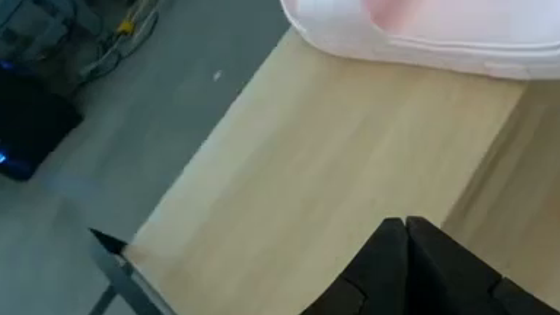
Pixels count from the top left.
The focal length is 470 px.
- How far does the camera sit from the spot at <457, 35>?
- 24.6 cm
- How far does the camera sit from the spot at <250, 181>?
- 32.0 cm
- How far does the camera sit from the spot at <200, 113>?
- 215.7 cm
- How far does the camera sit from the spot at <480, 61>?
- 23.8 cm
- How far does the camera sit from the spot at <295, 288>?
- 26.1 cm
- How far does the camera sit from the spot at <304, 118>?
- 32.1 cm
